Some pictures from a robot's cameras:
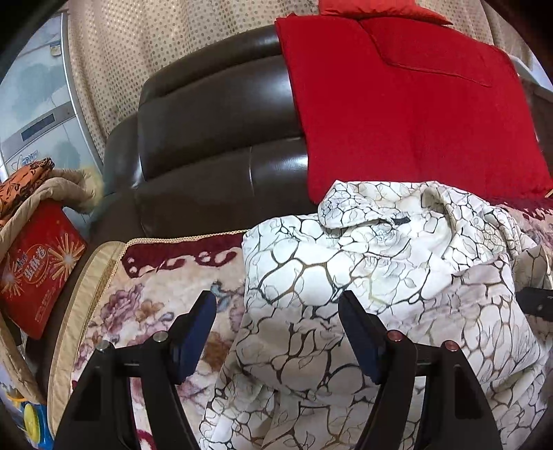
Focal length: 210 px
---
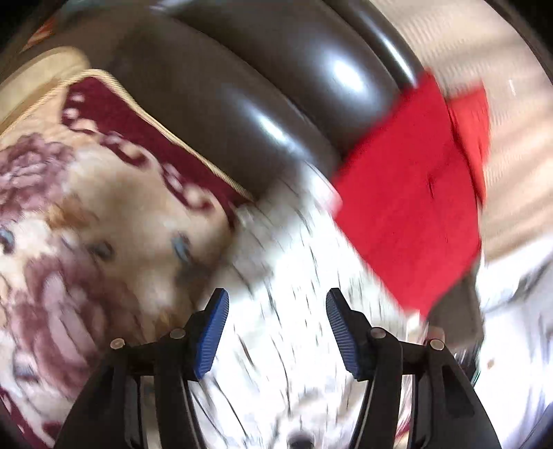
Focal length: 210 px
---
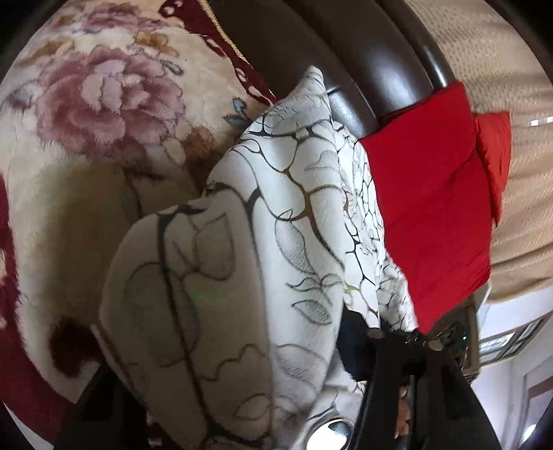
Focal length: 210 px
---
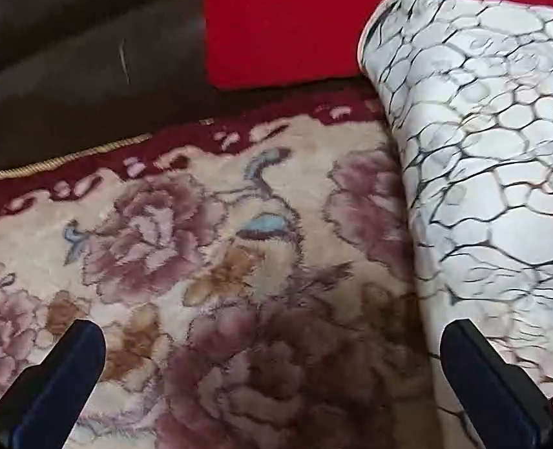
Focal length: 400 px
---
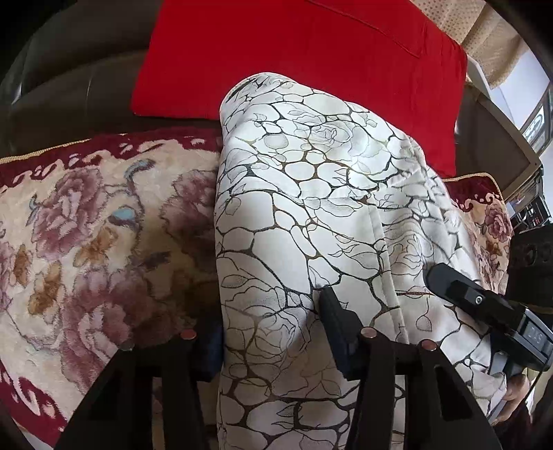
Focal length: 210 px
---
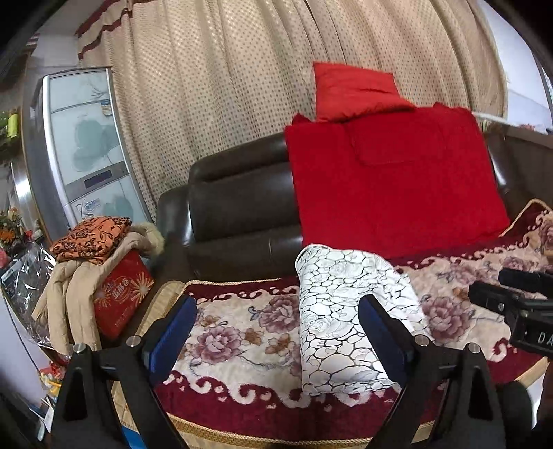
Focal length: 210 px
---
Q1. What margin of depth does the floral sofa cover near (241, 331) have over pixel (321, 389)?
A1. 24.8 centimeters

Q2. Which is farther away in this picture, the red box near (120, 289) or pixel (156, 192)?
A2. pixel (156, 192)

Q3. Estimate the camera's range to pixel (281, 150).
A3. 77.8 centimeters

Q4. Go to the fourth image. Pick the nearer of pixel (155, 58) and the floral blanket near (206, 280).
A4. the floral blanket near (206, 280)

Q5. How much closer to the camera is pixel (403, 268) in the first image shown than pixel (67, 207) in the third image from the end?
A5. 19.6 centimeters

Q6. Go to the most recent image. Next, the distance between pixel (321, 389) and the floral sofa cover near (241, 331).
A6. 29.3 centimeters

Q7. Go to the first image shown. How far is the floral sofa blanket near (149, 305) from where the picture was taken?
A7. 28.3 centimeters

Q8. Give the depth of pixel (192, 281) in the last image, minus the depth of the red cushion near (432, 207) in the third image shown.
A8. 28.2 centimeters

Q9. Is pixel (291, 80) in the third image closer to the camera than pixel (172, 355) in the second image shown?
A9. nope

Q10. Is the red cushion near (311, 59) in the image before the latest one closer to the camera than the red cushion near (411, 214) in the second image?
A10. yep

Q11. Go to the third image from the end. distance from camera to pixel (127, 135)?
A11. 47.1 centimeters

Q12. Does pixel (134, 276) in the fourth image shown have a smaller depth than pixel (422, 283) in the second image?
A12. yep

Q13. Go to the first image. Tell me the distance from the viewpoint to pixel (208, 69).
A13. 42.8 centimeters

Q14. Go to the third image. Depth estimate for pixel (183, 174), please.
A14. 12.5 centimeters

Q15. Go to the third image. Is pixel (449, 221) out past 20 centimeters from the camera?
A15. yep

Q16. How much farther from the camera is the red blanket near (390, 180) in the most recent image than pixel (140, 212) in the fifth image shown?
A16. 46.3 centimeters

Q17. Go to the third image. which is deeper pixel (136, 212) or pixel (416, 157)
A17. pixel (416, 157)

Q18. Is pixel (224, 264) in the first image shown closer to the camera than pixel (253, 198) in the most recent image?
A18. yep

